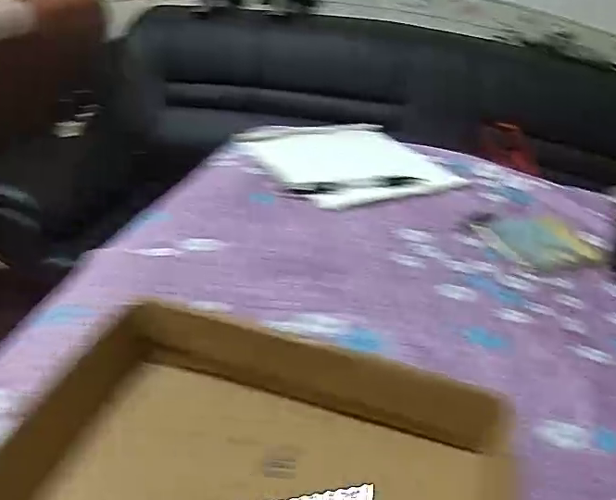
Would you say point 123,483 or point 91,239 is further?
point 91,239

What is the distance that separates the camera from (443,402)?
0.261 metres

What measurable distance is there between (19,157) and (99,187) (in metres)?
0.219

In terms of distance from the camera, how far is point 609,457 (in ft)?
0.899

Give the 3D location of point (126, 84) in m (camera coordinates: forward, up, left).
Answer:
(1.504, 0.488, 0.489)

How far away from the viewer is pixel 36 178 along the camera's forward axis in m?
1.175

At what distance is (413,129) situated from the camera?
1.411 metres

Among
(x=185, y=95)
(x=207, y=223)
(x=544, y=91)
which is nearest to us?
(x=207, y=223)

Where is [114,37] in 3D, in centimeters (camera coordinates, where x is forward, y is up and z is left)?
(170.9, 73.2, 60.3)

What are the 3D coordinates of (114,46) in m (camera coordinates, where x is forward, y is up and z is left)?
(1.549, 0.632, 0.545)

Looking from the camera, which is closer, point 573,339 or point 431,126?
point 573,339

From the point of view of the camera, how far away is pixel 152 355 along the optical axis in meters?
0.300

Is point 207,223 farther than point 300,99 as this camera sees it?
No

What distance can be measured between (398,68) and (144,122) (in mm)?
681

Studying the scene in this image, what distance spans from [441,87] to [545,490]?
1.294 metres

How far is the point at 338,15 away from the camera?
5.264 feet

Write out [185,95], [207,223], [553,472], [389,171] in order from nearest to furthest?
[553,472], [207,223], [389,171], [185,95]

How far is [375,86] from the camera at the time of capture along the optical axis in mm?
1429

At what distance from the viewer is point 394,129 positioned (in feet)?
4.682

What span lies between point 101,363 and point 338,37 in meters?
1.344

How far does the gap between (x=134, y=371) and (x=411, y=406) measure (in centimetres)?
14.8

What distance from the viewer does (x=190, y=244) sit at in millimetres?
419

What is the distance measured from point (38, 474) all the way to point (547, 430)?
0.267 metres
